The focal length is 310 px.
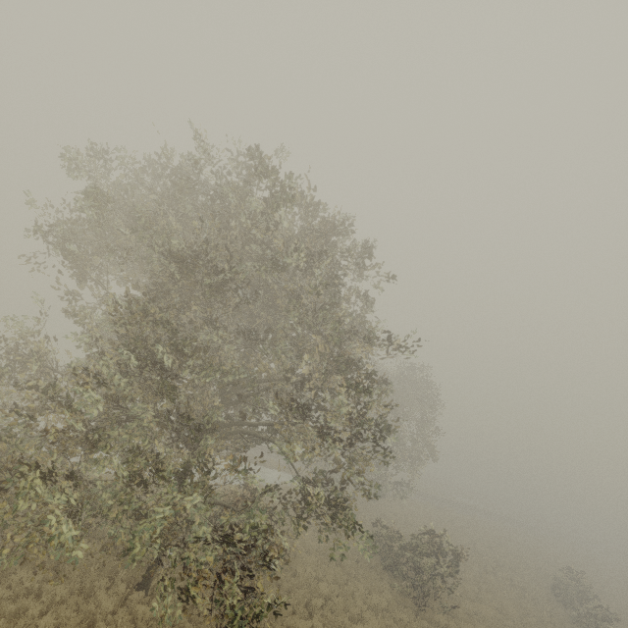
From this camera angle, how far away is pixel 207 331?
37.5 feet

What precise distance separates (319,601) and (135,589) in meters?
7.16

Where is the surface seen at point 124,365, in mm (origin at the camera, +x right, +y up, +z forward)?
(-5135, -1393, 8492)

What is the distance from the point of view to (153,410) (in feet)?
31.1

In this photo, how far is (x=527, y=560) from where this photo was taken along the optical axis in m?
31.4

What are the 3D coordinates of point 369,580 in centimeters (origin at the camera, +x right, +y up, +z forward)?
(280, -1346, 1587)

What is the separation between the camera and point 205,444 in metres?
8.69

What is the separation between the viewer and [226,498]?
1313 cm

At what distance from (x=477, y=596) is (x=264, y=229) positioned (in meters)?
25.9

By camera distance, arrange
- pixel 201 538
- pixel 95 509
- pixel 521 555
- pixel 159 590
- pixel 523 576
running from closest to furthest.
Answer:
pixel 201 538
pixel 95 509
pixel 159 590
pixel 523 576
pixel 521 555

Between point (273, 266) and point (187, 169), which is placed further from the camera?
point (187, 169)

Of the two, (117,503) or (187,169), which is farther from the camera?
(187,169)

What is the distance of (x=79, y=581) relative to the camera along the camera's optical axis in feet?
32.9

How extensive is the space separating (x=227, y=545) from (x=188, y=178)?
34.1ft

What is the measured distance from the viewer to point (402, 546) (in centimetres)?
1800

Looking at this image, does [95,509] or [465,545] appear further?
[465,545]

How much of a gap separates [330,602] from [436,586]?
5.94 m

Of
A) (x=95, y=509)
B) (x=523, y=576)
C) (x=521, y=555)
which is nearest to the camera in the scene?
(x=95, y=509)

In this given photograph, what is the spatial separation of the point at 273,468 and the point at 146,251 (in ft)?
91.4

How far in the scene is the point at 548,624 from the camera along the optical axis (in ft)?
64.0
